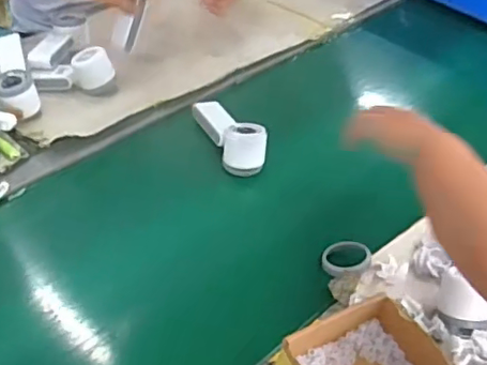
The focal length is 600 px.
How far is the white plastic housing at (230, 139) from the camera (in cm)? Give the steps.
Edge pixels: (212, 100), (256, 174)
Physical size: about 13.2 cm
Apparent size = sqrt((256 - 212)^2 + (174 - 100)^2) = 86 px
Distance = focal length * physical size / apparent size = 600 * 13.2 / 86 = 92.1 cm
